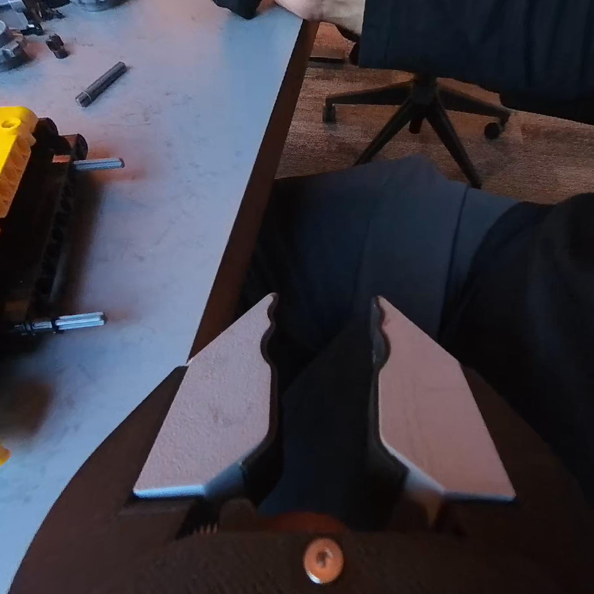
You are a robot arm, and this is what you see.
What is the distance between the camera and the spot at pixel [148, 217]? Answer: approx. 0.163 m
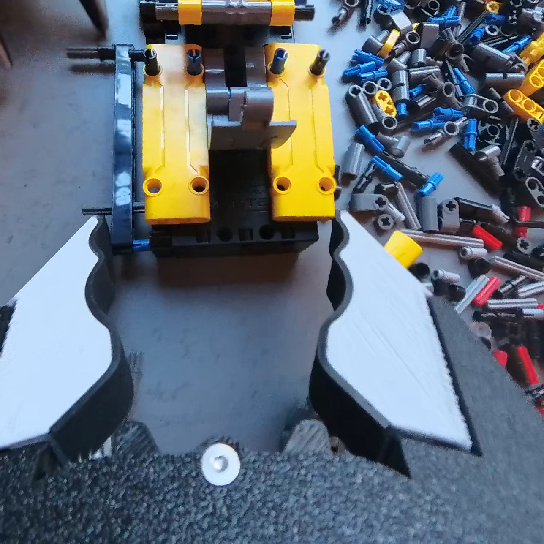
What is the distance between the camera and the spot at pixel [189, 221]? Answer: approx. 0.118 m
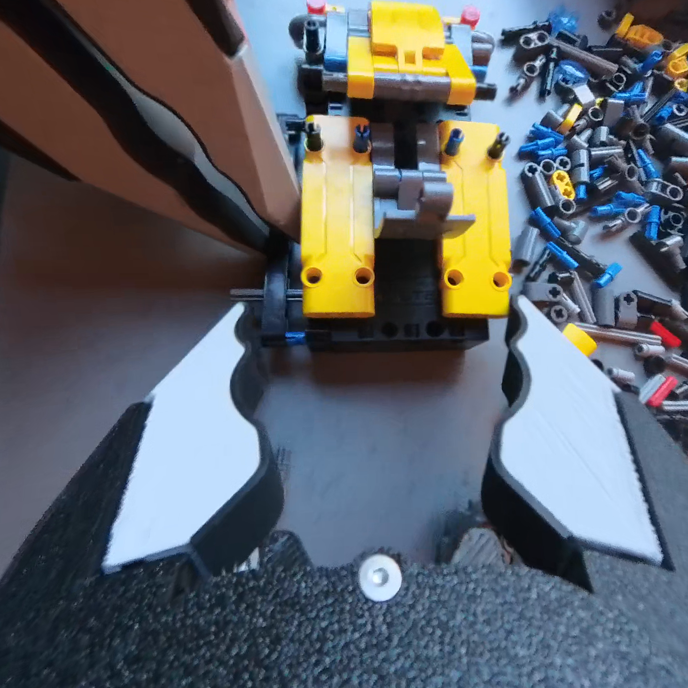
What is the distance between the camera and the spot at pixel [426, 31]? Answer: approx. 0.123 m
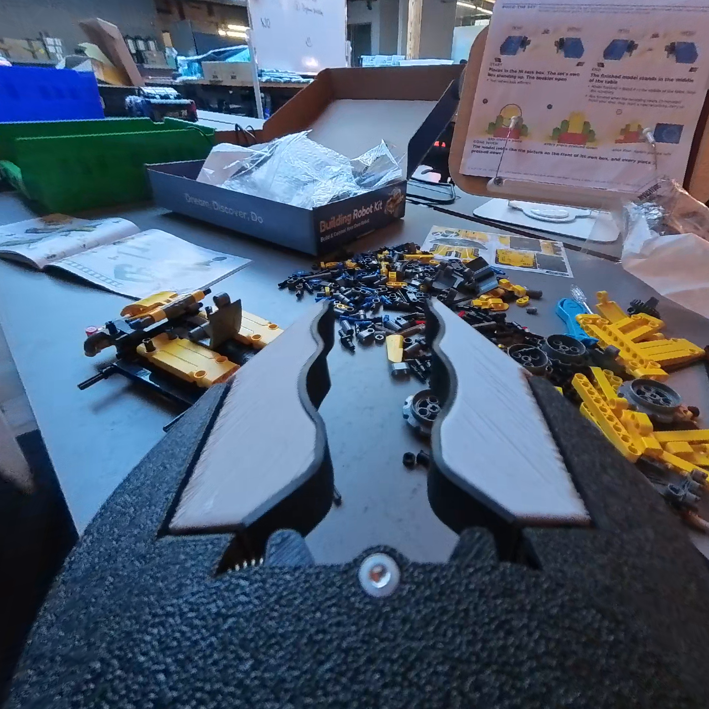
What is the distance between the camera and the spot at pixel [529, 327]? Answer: approx. 0.332 m
